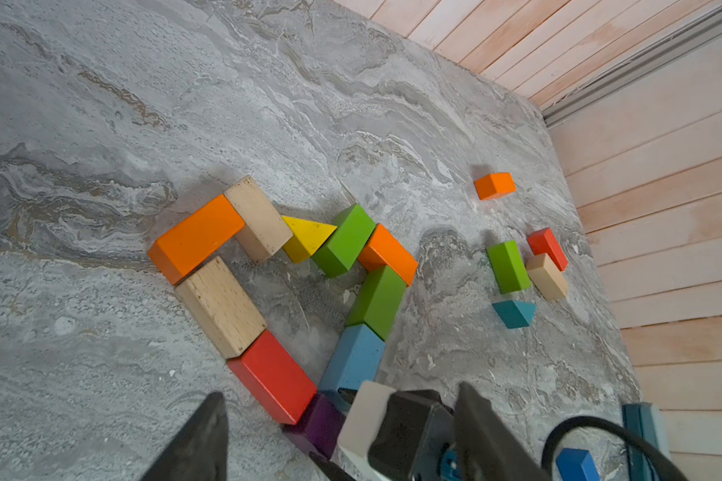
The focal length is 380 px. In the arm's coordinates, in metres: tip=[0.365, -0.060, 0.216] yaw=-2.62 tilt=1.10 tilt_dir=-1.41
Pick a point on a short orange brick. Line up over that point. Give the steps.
Short orange brick: at (389, 250)
Going straight down, the gripper lands at: (160, 413)
Offset right in the image ≈ 0.172 m
Offset up in the image ≈ 0.128 m
Image right, in the arm's axes = (cos(yaw), sin(yaw)) = (cos(-2.62), sin(-2.62)) = (-0.867, -0.498)
Image up, in the arm's axes = (-sin(yaw), cos(yaw)) = (0.498, -0.867)
Move = offset right × image right + offset up × image up = 0.172 × (-0.867, -0.498) + 0.128 × (0.498, -0.867) = (-0.085, -0.197) m
New position = tip + move = (0.365, -0.060) + (-0.085, -0.197) = (0.280, -0.257) m
Distance to move = √((-0.085)² + (-0.197)²) = 0.215 m
Lined up to begin with (within 0.02 m)? 0.215 ≥ 0.02, so no
